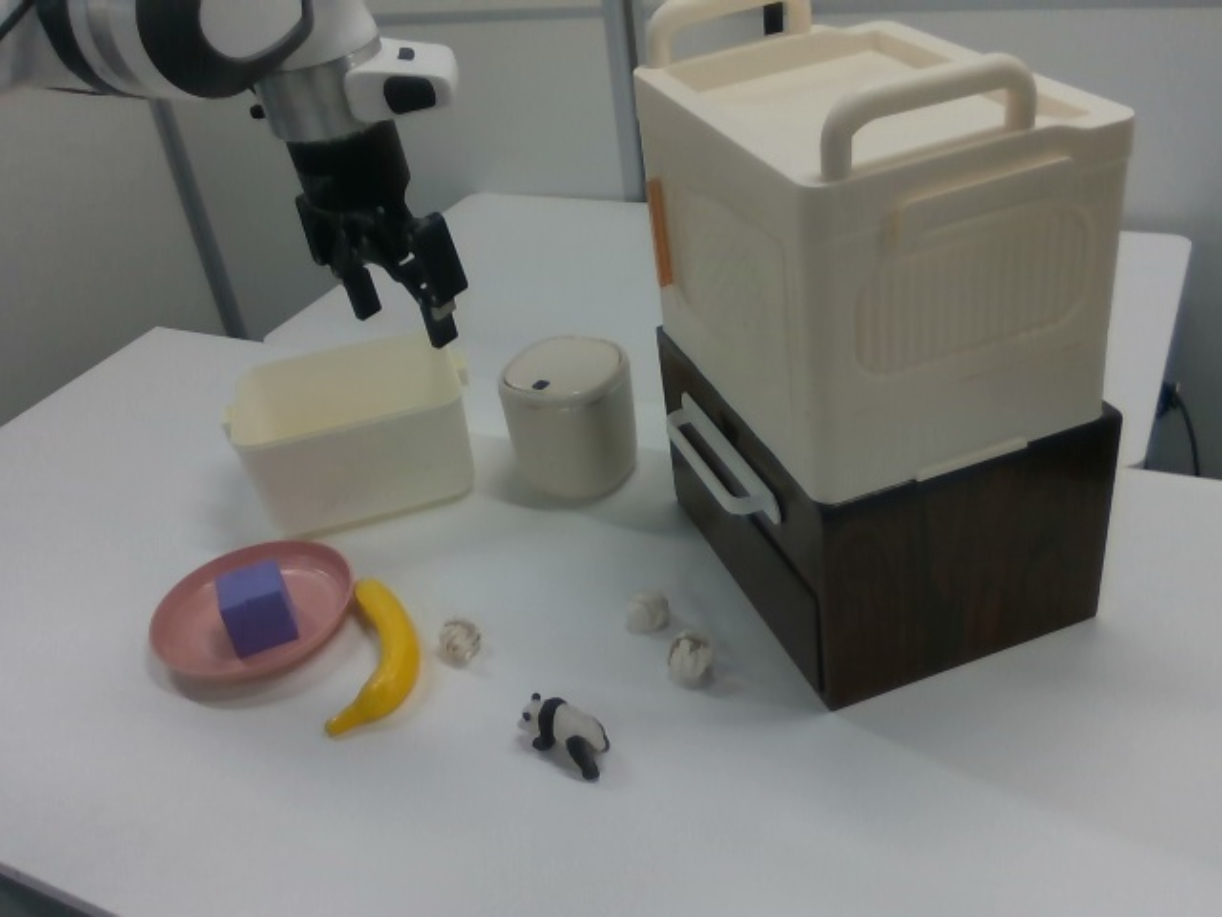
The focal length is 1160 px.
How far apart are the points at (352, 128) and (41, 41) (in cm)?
18.5
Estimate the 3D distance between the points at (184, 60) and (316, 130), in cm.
11.9
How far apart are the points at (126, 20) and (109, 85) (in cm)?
6.8
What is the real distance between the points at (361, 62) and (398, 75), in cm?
2.4
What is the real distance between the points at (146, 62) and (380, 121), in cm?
18.6
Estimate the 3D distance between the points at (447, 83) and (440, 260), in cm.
11.9
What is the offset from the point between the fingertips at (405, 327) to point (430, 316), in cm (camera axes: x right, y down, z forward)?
2.7, -0.3, -5.0
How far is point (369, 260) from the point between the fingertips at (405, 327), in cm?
6.5
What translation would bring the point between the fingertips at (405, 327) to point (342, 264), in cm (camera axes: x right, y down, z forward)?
-4.3, -4.5, -2.4
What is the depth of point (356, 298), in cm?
90.3
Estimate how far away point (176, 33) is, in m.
0.634
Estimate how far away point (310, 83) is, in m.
0.733
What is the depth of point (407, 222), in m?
0.802
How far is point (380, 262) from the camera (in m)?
0.828
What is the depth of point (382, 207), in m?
0.798
